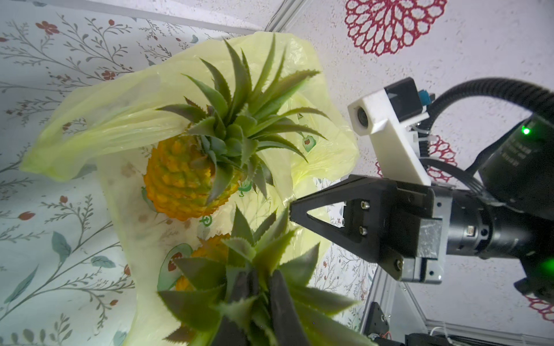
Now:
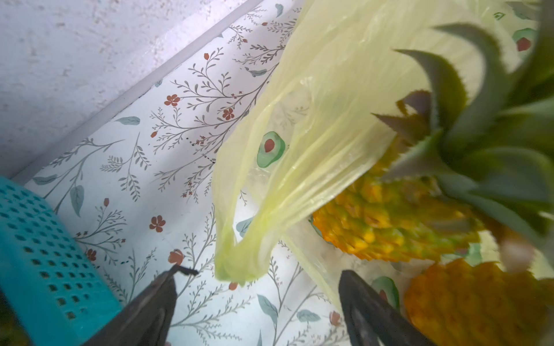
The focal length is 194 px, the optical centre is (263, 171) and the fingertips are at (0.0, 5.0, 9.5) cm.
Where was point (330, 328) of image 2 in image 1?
[121, 276]
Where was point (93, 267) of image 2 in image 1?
out of view
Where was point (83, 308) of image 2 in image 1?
out of view
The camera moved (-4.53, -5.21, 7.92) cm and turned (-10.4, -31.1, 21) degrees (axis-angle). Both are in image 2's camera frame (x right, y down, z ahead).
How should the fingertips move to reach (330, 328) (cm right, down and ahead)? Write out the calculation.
Match in image 1: (121, 276)
Lens distortion: small
Without the rotation = (121, 276) rotated by (10.4, 31.1, -21) degrees = (278, 239)
Parallax in y = 239 - 328 = -89 px
Pixels from centre = 239 - 171 = 68 px
Depth = (focal length * move down - pixels from centre * move ahead) / parallax = (194 * (-5.21) - 68 * 7.92) / (-89) = (-1010.74 - 538.56) / (-89) = -1549.3 / (-89) = 17.4 cm
Right of the camera: about 6.1 cm
Down from the camera: about 13.3 cm
From the fingertips = (right, down, depth) - fingertips = (6.1, 13.3, 17.4) - (0.0, 5.0, 9.5) = (6.1, 8.3, 7.9) cm
Would closing now pinch that exact spot? no
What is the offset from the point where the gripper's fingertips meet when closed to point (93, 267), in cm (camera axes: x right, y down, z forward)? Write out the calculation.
Match in image 1: out of view, so can't triangulate
Depth by eye: about 18.3 cm
Right of the camera: about -16.1 cm
Down from the camera: about 8.5 cm
From the fingertips = (right, down, depth) - fingertips = (-16.1, 8.5, 18.3) - (0.0, 5.0, 9.5) = (-16.1, 3.5, 8.8) cm
Would closing now pinch that exact spot? no
